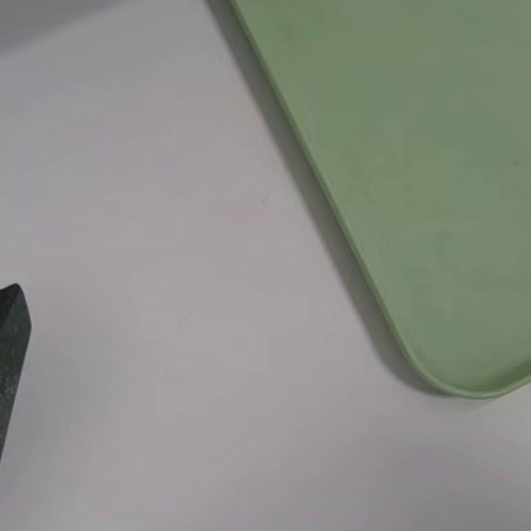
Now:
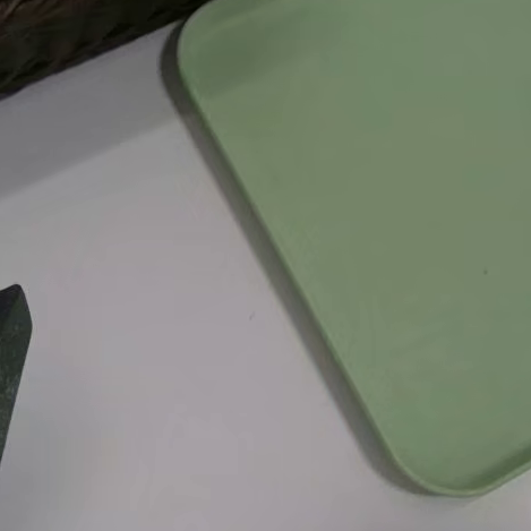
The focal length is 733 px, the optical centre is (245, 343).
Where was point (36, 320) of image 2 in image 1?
[33, 196]
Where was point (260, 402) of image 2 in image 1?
[272, 292]
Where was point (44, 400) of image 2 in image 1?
[42, 282]
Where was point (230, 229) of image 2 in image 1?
[245, 103]
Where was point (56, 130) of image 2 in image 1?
out of view
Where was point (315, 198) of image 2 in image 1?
[339, 72]
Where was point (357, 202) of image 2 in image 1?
[385, 78]
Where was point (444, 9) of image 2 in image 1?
out of view
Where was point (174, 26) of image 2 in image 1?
out of view
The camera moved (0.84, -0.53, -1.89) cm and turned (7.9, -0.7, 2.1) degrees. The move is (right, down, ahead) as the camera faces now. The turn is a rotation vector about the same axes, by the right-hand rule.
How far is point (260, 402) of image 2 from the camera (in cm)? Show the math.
Same point in image 1: (272, 292)
Lens distortion: small
With the camera's turn undone = (272, 292) rotated by (-7.9, 0.7, -2.1) degrees = (281, 392)
Disparity in x = 281 - 260 = 21 px
Pixels from centre = 281 - 245 = 36 px
Depth = (focal length · move right - pixels from centre · move ahead) / disparity = (733 · 0.84 - 36 · (-1.89)) / 21 = (615.72 - (-68.04)) / 21 = 683.76 / 21 = 32.6 cm
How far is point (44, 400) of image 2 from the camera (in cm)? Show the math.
Same point in image 1: (42, 282)
Lens distortion: small
With the camera's turn undone = (42, 282) rotated by (-7.9, 0.7, -2.1) degrees = (52, 391)
Disparity in y = 391 - 400 = -9 px, too small to triangulate
Depth ≈ 32.4 cm
